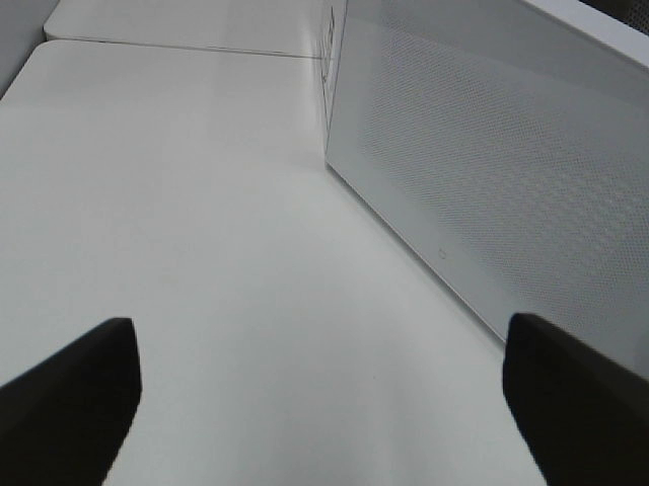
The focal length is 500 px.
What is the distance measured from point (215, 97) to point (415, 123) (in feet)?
0.999

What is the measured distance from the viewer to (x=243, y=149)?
55.3 centimetres

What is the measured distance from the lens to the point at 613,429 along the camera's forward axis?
82 millimetres

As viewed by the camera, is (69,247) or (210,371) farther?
(69,247)

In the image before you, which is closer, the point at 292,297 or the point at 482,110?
the point at 482,110

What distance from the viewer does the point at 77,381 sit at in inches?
3.62

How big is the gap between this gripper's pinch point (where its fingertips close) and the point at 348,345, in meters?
0.288

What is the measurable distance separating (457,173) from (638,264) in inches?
5.35

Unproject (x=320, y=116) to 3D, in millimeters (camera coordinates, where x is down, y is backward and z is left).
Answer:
(-127, -608, 2)

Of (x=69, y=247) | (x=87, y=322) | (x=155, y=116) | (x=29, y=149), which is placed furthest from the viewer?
(x=155, y=116)

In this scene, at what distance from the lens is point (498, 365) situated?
402mm

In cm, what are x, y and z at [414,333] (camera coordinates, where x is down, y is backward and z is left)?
(9.3, -41.4, -7.6)

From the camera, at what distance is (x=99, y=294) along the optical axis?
0.410 m

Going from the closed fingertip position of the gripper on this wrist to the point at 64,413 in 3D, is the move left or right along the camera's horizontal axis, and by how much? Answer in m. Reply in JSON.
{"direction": "left", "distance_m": 0.045}

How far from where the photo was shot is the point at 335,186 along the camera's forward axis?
52.5 centimetres

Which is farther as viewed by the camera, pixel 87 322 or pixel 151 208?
pixel 151 208

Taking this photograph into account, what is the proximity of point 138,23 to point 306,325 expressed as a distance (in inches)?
21.08

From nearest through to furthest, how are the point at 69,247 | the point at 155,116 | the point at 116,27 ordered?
the point at 69,247 → the point at 155,116 → the point at 116,27

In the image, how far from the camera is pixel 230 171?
1.729 feet

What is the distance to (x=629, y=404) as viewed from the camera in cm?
7.9

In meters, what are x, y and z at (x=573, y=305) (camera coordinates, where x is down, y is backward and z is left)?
(0.057, -0.343, -0.171)

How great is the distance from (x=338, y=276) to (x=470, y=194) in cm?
13.6

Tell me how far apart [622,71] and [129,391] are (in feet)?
0.897

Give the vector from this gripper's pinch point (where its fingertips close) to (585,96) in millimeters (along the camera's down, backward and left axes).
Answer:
(-101, -161, -147)

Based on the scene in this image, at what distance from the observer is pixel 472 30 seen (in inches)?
12.84

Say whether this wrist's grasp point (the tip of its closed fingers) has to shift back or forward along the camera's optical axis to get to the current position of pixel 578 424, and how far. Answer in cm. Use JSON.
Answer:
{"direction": "back", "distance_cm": 2.9}

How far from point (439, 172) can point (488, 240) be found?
0.065 meters
